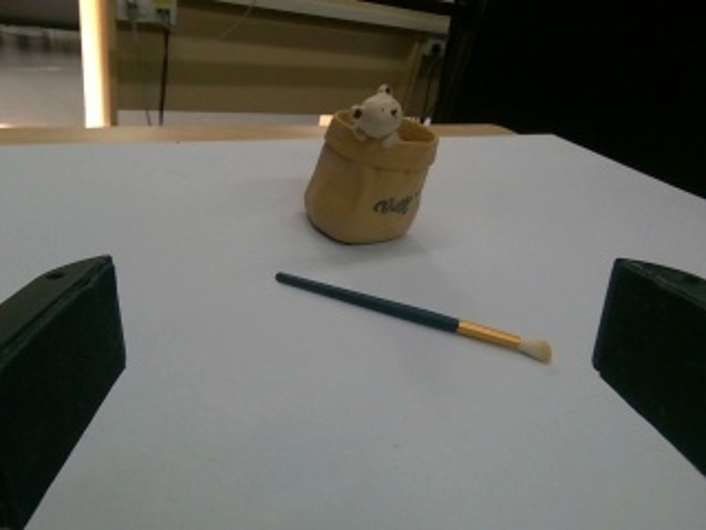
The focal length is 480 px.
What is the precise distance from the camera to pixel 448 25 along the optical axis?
1742 millimetres

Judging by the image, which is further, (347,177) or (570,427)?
(347,177)

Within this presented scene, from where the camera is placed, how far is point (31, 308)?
2.60 inches

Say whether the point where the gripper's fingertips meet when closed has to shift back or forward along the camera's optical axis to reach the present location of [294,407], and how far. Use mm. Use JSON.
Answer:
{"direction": "forward", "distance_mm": 95}

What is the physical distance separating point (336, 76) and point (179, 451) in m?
1.758

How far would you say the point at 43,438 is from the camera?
6.2 centimetres

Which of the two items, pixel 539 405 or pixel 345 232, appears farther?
pixel 345 232

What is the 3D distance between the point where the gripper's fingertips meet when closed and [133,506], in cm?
11.3

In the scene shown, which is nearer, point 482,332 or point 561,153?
point 482,332

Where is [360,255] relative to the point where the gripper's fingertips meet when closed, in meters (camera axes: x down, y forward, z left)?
(-0.014, 0.219, -0.006)

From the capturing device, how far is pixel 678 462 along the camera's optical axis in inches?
9.45

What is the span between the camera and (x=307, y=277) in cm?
29.5

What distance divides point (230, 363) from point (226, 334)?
0.78 inches

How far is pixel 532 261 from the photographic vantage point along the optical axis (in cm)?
38.8

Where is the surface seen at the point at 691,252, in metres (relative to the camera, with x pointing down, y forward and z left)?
(-0.011, 0.478, -0.316)

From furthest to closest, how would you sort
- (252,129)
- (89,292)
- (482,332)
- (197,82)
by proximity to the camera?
(197,82), (252,129), (482,332), (89,292)

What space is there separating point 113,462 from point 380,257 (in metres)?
0.216

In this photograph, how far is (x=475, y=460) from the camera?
8.26 inches

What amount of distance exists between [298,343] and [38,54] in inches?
138.02

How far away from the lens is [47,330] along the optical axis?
64 millimetres

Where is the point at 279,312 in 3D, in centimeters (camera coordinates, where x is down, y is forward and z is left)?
(2.6, 26.0, 4.1)

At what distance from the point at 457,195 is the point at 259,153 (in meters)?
0.195

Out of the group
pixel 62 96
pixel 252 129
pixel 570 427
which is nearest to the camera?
pixel 570 427

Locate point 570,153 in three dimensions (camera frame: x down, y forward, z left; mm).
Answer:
(-154, 690, -298)

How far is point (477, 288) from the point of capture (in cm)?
33.4

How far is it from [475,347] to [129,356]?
0.183 metres

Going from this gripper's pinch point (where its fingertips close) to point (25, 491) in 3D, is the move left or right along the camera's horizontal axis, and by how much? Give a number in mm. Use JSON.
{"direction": "left", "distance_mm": 41}
